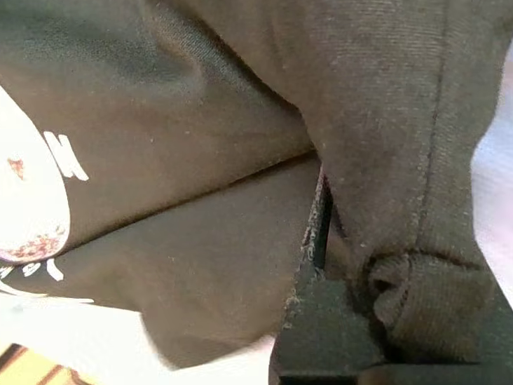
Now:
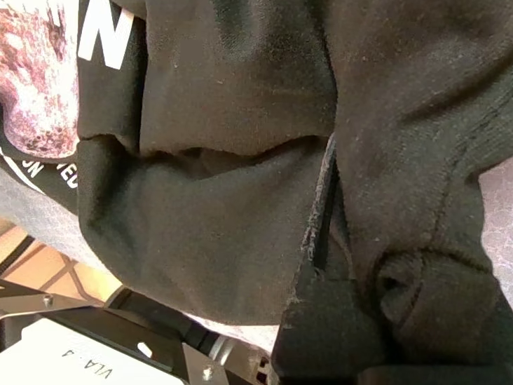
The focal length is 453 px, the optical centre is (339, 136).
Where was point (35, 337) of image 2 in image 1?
out of view
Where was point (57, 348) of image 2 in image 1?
out of view
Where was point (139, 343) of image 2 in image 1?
out of view
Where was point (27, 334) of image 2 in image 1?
out of view
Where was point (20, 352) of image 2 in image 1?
out of view
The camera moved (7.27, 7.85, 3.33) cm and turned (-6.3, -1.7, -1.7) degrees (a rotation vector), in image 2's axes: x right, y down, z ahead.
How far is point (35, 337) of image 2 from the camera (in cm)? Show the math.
Match in image 1: out of view, so can't triangulate
Depth ~ 44.6 cm
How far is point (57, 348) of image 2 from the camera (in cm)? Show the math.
Match in image 1: out of view, so can't triangulate
Depth ~ 43.8 cm
